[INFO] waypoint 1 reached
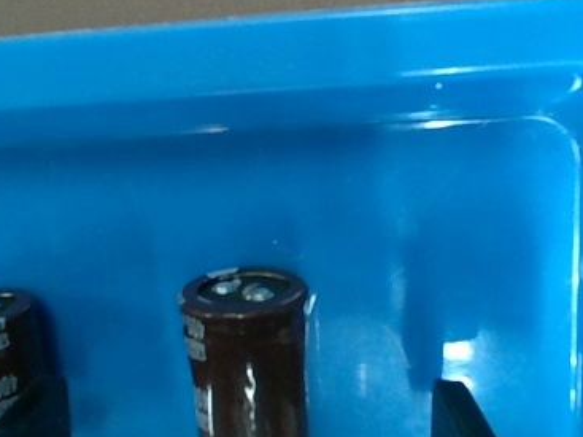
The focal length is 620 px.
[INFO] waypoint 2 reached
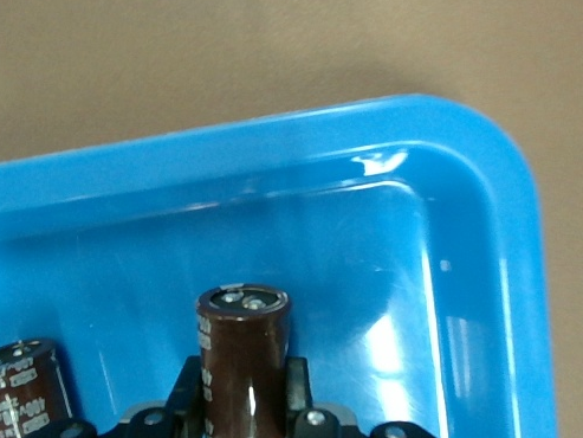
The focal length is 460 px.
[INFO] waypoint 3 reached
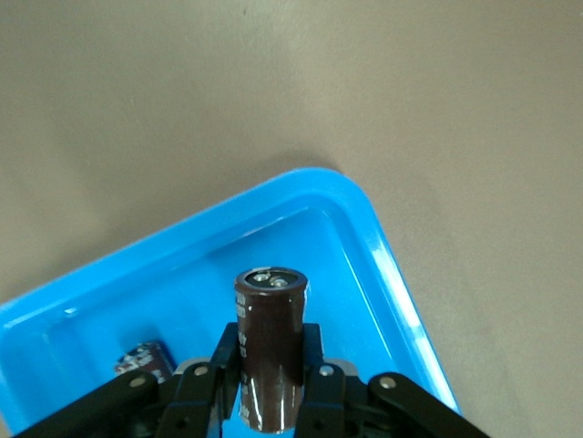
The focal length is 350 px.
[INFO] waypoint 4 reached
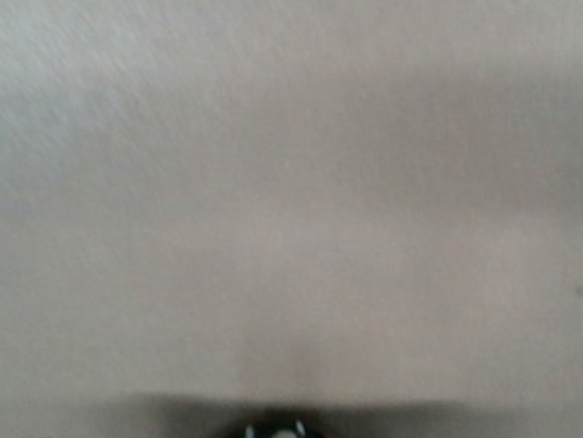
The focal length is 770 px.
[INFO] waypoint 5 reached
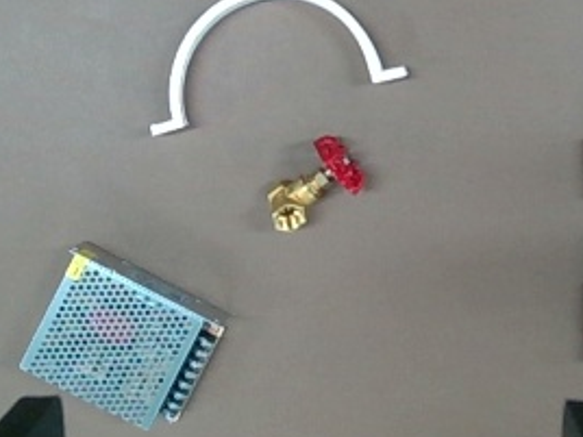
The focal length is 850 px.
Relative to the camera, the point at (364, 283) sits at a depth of 67.9cm.
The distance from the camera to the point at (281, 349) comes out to 69.2cm.
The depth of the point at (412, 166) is 66.2cm.
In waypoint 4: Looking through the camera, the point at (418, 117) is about 15.9cm away.
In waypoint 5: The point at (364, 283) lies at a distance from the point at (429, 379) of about 9.4cm.
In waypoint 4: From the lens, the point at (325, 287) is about 16.8cm away.
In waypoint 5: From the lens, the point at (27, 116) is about 67.6cm away.
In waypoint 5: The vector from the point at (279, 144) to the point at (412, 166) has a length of 10.6cm.
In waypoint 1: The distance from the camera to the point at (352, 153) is 14.8cm.
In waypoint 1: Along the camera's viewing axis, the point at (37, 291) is 16.5cm out.
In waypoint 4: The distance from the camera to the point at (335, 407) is 17.3cm.
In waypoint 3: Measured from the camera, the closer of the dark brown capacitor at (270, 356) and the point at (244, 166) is the dark brown capacitor at (270, 356).
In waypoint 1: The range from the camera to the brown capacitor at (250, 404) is 13.6cm.
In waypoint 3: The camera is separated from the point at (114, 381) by 11.1cm.
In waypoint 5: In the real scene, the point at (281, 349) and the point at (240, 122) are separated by 18.4cm, point to point.
